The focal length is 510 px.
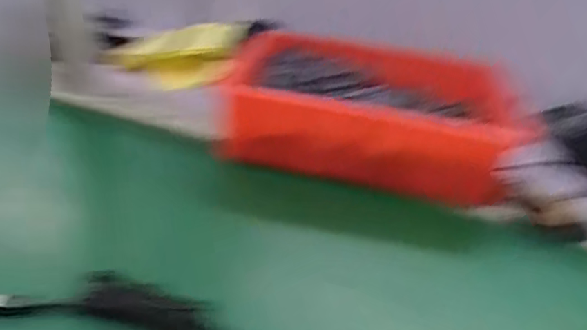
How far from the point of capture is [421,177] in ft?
1.68

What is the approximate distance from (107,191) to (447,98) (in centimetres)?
39.0

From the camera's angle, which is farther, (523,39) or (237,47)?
(523,39)

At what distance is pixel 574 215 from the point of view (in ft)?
1.53

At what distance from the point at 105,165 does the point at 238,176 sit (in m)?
0.14

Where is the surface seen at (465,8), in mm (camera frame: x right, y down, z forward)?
(566, -514, 1671)

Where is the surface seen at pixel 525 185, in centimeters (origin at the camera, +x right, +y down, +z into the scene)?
(22.7, 2.0, 49.6)

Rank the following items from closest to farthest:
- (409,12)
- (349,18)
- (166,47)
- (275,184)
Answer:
(275,184)
(166,47)
(349,18)
(409,12)

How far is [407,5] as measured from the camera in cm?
149.7

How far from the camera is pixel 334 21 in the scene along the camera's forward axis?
1.32 meters

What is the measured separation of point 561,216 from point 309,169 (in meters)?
0.24

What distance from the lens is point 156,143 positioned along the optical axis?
0.55 metres

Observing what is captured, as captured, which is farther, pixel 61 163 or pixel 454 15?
pixel 454 15

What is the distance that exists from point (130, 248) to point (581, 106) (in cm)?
60.2

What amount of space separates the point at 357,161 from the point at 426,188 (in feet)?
0.25

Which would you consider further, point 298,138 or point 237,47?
point 237,47

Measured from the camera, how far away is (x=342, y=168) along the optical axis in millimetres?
526

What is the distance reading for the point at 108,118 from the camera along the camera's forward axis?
1.927 feet

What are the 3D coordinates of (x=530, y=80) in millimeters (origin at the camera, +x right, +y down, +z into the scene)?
(841, -300, 1802)

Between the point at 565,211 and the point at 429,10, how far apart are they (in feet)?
4.04

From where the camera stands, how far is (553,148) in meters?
0.56

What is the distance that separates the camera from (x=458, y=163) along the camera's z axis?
1.598ft

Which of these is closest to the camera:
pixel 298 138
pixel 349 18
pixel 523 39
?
pixel 298 138
